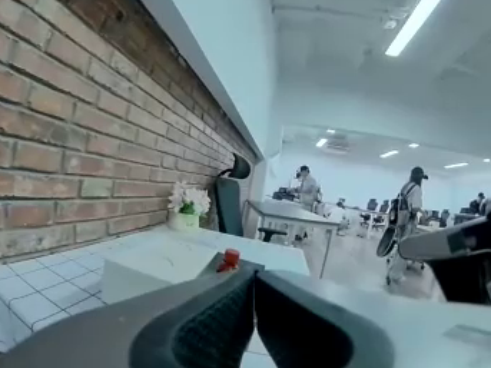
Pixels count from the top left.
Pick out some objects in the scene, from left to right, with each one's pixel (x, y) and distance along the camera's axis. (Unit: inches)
white box: [128, 274]; 11.6 in
potted white flower: [186, 204]; 33.1 in
black office chair: [226, 189]; 58.8 in
white table: [291, 214]; 94.7 in

